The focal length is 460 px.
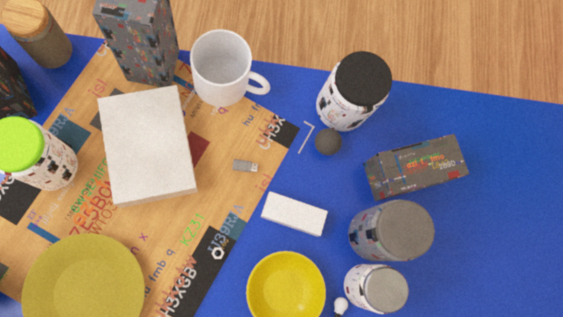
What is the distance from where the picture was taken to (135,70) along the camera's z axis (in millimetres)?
668

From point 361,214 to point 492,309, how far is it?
25.9cm

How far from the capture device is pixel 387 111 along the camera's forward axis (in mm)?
768

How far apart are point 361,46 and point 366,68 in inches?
38.79

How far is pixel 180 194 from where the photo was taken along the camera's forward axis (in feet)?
2.21

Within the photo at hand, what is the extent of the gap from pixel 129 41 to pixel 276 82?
0.845 ft

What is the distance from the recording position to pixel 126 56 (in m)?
0.62

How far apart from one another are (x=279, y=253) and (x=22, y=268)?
370mm

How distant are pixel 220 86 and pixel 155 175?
0.16 metres

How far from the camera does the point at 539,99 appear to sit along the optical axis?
1615 mm

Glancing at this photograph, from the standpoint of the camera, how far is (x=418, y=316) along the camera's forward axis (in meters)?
0.70

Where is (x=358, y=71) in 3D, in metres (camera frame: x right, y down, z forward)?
(0.106, -0.120, 0.634)

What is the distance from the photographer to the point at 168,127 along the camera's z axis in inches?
26.13

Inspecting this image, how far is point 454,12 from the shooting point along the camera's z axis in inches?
64.97

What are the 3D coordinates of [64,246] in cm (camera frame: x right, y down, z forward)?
(-30.8, 12.4, 63.5)

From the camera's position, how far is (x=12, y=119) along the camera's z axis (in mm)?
542

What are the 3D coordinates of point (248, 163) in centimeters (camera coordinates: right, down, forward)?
(-5.1, 0.8, 70.3)
